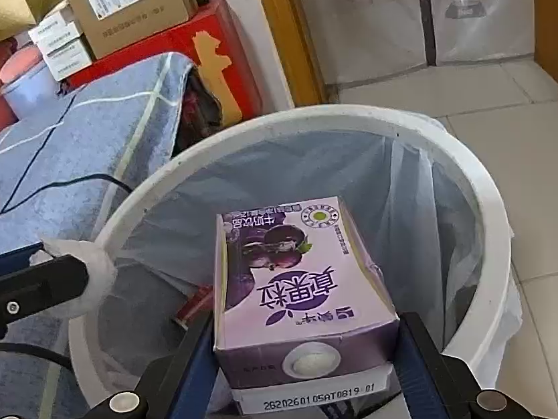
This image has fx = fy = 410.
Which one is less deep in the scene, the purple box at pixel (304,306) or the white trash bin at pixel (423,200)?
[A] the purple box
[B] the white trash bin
A

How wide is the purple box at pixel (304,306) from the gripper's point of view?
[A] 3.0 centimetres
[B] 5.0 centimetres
B

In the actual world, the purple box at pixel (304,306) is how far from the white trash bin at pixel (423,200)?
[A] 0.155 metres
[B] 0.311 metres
A

